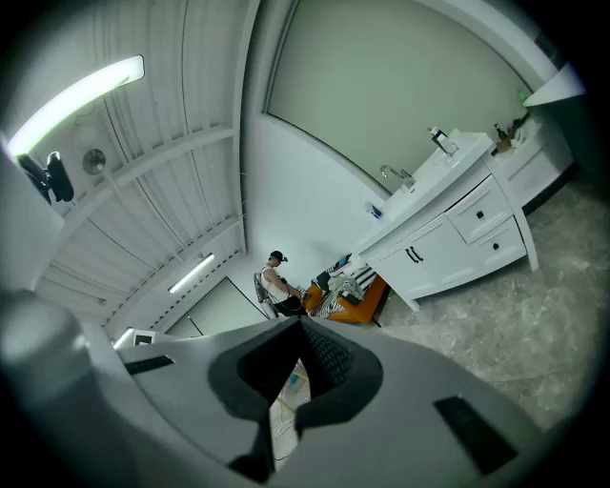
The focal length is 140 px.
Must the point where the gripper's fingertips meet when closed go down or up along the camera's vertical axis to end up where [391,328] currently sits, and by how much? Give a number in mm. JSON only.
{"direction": "down", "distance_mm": 720}

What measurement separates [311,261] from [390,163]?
6.054 feet

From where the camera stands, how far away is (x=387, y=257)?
0.894 meters

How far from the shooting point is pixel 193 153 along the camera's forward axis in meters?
1.314

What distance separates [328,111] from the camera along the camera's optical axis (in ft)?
3.460

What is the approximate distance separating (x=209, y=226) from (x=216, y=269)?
1932 millimetres

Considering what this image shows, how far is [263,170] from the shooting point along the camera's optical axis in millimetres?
1794

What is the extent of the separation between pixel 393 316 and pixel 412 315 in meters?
0.222

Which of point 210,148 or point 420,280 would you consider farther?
point 210,148

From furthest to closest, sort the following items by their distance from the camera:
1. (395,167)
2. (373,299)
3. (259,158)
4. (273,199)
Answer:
(273,199), (259,158), (373,299), (395,167)

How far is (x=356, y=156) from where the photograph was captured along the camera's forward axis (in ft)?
3.939

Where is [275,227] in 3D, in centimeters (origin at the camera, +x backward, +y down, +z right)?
(-249.2, -30.4, -47.8)

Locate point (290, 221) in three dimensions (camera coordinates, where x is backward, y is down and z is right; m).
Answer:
(-2.138, -0.346, -0.193)

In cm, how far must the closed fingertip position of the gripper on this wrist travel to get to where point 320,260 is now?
218.7

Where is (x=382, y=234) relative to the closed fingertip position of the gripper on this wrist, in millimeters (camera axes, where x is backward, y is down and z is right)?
(-679, -110, 479)

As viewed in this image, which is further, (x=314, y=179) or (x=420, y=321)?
(x=314, y=179)

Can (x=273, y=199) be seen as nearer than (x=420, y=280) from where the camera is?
No

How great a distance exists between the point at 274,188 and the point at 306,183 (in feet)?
1.920

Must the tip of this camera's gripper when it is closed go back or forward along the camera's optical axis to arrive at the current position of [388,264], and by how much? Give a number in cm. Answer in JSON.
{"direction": "forward", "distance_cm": 81.5}

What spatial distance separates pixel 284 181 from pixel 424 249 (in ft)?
5.272

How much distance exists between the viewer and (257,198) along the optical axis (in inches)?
90.37

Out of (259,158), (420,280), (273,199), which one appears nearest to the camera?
(420,280)

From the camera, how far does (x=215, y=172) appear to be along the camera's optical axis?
181.5cm

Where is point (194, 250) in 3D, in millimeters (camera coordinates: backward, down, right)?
(-2315, 106, -2019)

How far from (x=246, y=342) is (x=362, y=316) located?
4.745 ft

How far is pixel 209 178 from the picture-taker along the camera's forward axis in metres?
1.793

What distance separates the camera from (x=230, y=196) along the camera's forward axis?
2.475 metres
